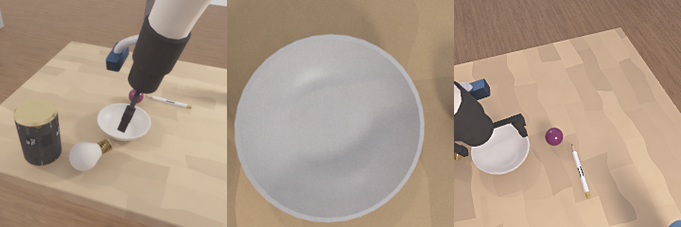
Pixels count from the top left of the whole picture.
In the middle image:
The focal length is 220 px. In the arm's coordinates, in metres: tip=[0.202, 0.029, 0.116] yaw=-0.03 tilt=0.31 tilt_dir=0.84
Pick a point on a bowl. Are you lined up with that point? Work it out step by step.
Bowl: at (329, 128)
Spot straight below the gripper: (328, 143)
Gap right in the image ≈ 0.001 m
Gap up in the image ≈ 0.012 m
Image right, in the arm's axes = (cos(yaw), sin(yaw)) = (cos(-0.03), sin(-0.03)) = (1.000, -0.030)
Image up, in the arm's axes = (-sin(yaw), cos(yaw)) = (0.030, 1.000)
Move = gap right × image right + gap up × image up = 0.001 × (1.000, -0.030) + 0.012 × (0.030, 1.000) = (0.001, 0.012) m
New position = tip + move = (0.202, 0.029) + (0.001, 0.012) = (0.203, 0.041) m
Distance to move = √(0.001² + 0.012²) = 0.012 m
Lined up (within 0.02 m)? 0.012 < 0.02, so yes
